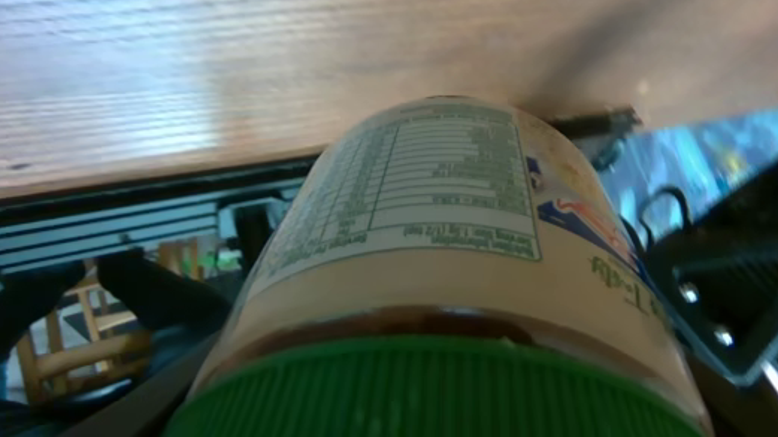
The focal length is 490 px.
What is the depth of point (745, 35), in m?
0.470
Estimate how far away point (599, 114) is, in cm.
50.0
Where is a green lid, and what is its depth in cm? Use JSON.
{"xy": [384, 385], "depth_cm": 5.5}
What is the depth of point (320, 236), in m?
0.081
